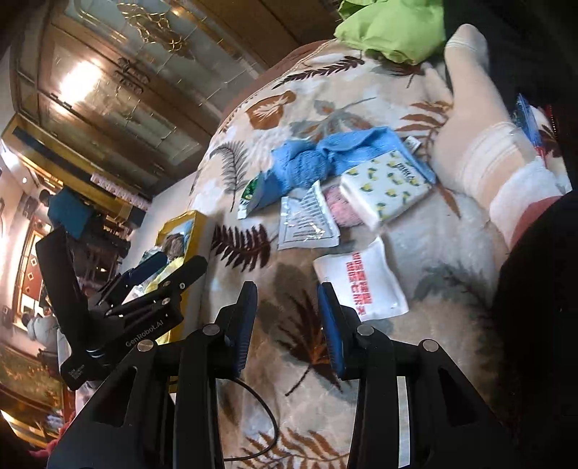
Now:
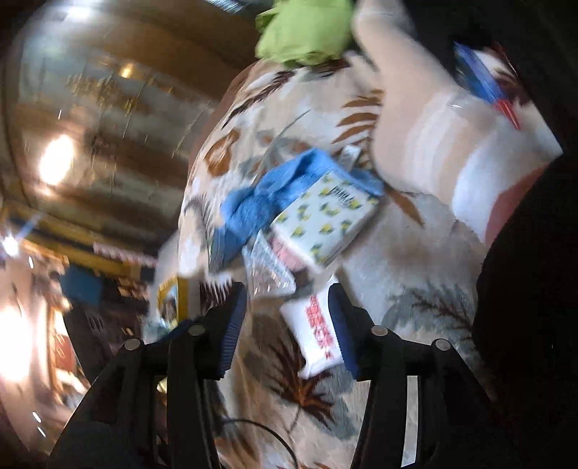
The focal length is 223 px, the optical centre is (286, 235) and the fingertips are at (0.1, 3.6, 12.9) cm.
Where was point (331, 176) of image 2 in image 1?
[397, 154]
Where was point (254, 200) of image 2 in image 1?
[315, 154]
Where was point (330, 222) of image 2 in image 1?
[394, 189]
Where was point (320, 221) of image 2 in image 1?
[386, 185]
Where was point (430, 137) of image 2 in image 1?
[486, 151]
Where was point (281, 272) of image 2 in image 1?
[328, 224]
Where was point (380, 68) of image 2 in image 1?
[454, 87]
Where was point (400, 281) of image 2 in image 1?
[436, 256]
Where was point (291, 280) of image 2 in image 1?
[336, 234]
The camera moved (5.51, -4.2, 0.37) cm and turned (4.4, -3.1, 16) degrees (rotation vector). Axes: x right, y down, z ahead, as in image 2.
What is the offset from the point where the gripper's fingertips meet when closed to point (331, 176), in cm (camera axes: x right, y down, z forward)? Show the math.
Match in image 1: (397, 154)
Lens distortion: too large to triangulate
Depth ≈ 18.4 cm
Right of the camera ≈ 3.9 cm
Down from the camera ≈ -5.1 cm
From the fingertips = (right, down, depth) - fingertips = (3.9, -5.1, 18.4) - (0.1, 3.6, 12.9) = (3.8, -8.7, 5.5) cm
Between the fingers? no
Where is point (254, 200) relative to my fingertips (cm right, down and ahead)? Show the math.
Match in image 1: (315, 154)
Lens distortion: small
Corrected for the turn = (315, 154) rotated by (-4.4, 3.1, -16) degrees = (306, 166)
Parallax in x = 306 - 254 = 52 px
Pixels from centre = 306 - 286 = 20 px
Depth = (focal length × move right - pixels from centre × move ahead) / parallax = (223 × 5.51 - 20 × 0.37) / 52 = (1228.73 - 7.4) / 52 = 1221.33 / 52 = 23.5 cm
Right of the camera = (x - centre x) × depth / focal length = (254 - 286) × 23.5 / 223 = -3.4 cm
Down from the camera = (y - centre y) × depth / focal length = (200 - 235) × 23.5 / 223 = -3.7 cm
From the fingertips = (right, down, depth) - fingertips = (-3.4, -3.7, 23.5) - (0.1, 3.6, 12.9) = (-3.5, -7.3, 10.6) cm
Between the fingers? no
